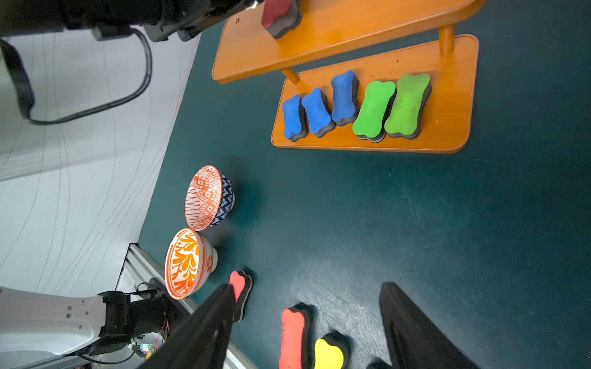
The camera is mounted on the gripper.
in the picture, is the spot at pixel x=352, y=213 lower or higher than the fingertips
In the picture, the spot at pixel x=352, y=213 appears higher than the fingertips.
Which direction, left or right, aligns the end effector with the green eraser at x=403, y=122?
To grasp the green eraser at x=403, y=122, the jaws have to slide right.
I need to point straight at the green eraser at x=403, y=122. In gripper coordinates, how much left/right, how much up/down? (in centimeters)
The alignment correction needed for the green eraser at x=403, y=122 in the tool frame is 11.7 cm right and 3.6 cm up.
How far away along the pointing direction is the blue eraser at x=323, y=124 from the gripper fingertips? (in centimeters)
The remaining forward travel before the fingers are even with the blue eraser at x=323, y=124 is 25.2 cm.
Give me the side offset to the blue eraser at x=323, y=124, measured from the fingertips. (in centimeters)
The TCP must translate sideways to align with the blue eraser at x=323, y=124, by 2.9 cm right.
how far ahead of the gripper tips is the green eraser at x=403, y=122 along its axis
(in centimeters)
The along-axis distance from the fingertips to the green eraser at x=403, y=122 works out to 18.9 cm.
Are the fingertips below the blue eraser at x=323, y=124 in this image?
Yes.
